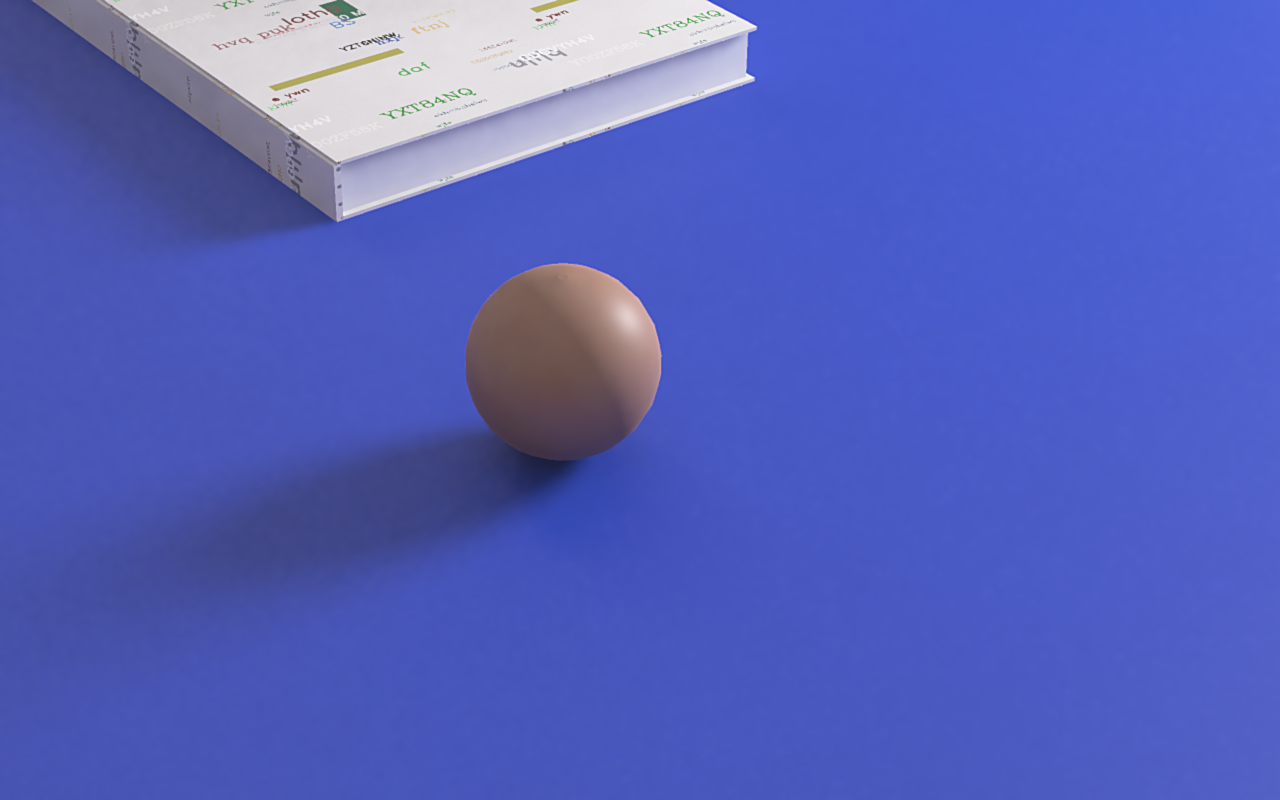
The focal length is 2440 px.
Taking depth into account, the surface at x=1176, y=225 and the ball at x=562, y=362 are 201 mm apart.
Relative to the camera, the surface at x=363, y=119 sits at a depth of 639 mm.
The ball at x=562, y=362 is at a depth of 511 mm.
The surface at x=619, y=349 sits 515 mm from the camera.
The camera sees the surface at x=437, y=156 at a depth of 641 mm.
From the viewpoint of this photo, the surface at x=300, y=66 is 665 mm away.
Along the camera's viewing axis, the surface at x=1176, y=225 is 633 mm out.
